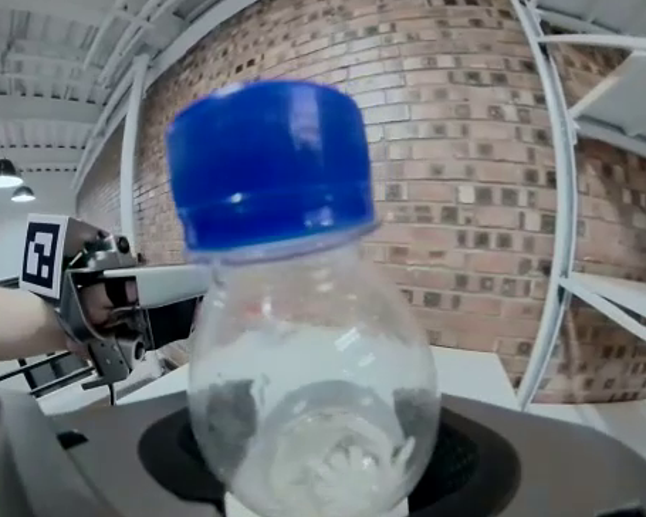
**Question:** Is pixel (x=386, y=193) further back in the scene than pixel (x=139, y=232)?
**Answer:** no

**Question:** Estimate how far from the lens pixel (x=517, y=236) is. (Unit: m)
**Answer:** It's roughly 0.466 m from the lens.

**Question:** Estimate how far from the lens pixel (x=435, y=334) is. (Unit: m)
**Answer:** Approximately 0.592 m.

**Question:** If I drew a straight line from pixel (x=403, y=128) to pixel (x=139, y=232), how long would it be (m)?
**Answer:** It's about 1.927 m.

**Question:** Please tell me the depth of pixel (x=446, y=102) as seen from the camera. (Unit: m)
**Answer:** It's about 0.504 m away.

**Question:** Camera distance of pixel (x=412, y=135) (m)?
**Answer:** Roughly 0.561 m.

**Question:** What is the distance between pixel (x=446, y=102) and pixel (x=386, y=193), measured point to point (m)?
**Answer:** Approximately 0.331 m.

